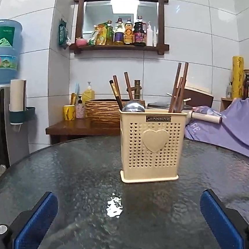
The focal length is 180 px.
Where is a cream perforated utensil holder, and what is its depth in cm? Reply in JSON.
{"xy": [149, 145], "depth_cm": 37.2}
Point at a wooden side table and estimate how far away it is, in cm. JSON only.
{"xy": [71, 126], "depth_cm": 101.9}
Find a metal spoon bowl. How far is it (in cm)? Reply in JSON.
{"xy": [133, 106], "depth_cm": 36.0}
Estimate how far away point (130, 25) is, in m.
1.157
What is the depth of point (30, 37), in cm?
87.0
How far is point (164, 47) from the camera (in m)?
1.233
